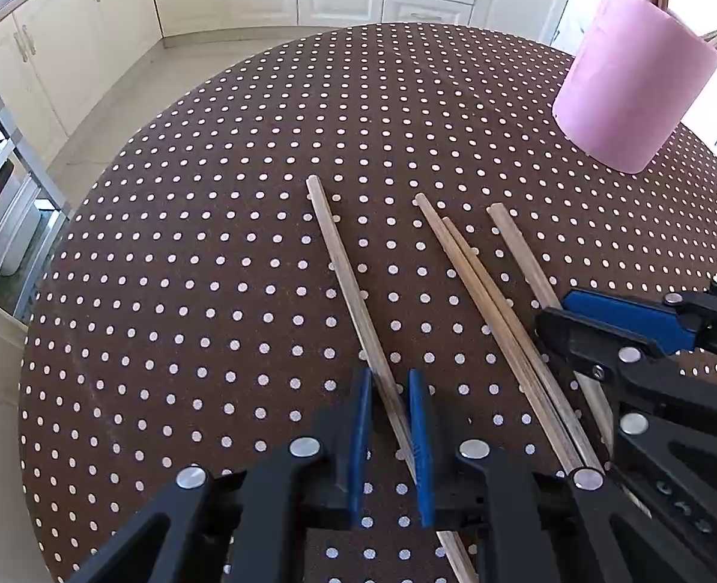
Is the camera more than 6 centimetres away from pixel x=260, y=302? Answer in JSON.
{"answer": true}
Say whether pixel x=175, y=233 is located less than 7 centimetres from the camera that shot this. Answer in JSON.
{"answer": false}
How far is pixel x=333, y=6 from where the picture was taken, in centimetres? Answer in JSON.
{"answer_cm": 131}
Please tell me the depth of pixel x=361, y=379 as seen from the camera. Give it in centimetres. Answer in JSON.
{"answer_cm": 11}
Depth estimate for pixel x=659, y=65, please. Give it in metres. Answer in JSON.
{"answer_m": 0.11}
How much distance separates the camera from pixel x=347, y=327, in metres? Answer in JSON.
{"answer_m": 0.13}
